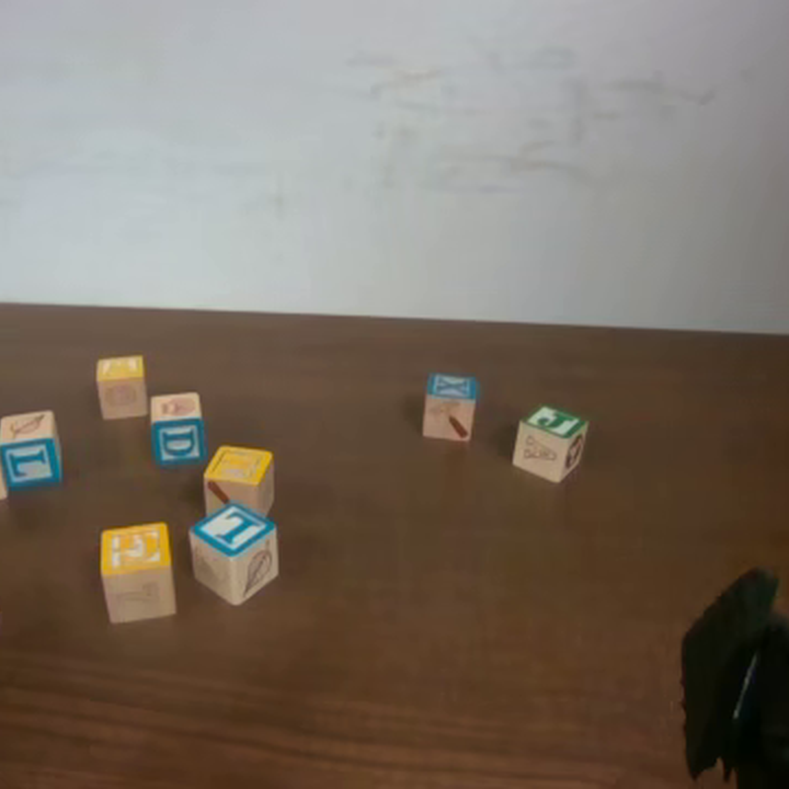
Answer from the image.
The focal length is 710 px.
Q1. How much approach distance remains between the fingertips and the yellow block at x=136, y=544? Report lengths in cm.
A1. I'd say 20.0 cm.

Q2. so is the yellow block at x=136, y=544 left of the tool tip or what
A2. Yep.

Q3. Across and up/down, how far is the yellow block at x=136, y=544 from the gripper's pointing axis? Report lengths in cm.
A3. Move 7.5 cm to the left and 13.2 cm down.

